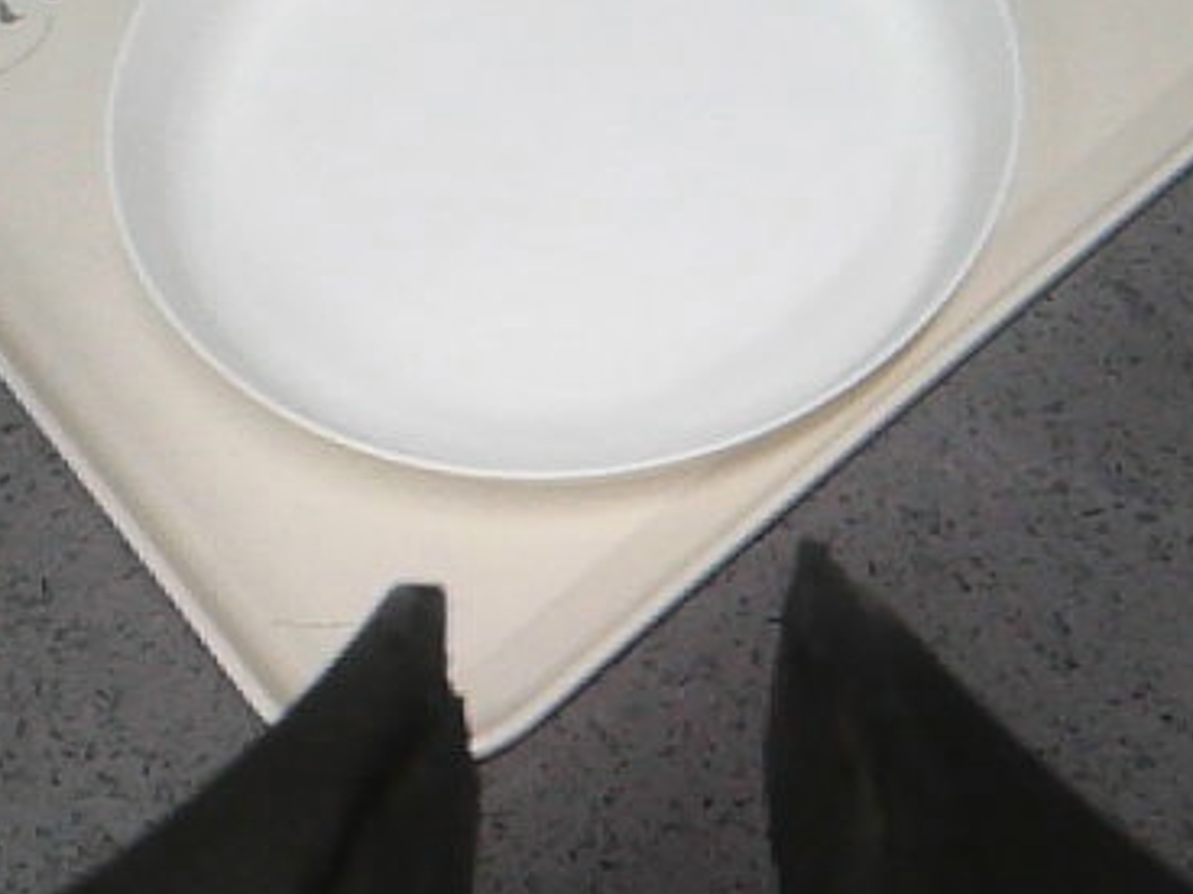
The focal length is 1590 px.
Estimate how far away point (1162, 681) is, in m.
0.274
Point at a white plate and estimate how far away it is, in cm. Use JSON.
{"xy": [562, 121], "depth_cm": 33.9}
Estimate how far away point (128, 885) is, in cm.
7.7
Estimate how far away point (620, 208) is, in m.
0.327
